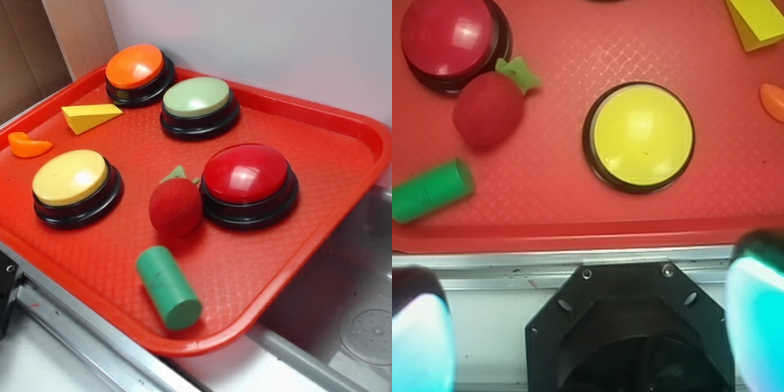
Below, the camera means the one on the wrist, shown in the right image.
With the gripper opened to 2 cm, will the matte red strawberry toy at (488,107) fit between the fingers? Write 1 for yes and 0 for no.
0

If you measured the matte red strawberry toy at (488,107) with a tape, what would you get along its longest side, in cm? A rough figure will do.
about 7 cm

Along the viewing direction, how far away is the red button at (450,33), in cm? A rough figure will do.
about 26 cm

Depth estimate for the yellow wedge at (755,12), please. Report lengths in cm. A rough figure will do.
about 28 cm

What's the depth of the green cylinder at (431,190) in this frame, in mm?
about 263 mm

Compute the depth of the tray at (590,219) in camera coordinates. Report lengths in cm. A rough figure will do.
about 29 cm

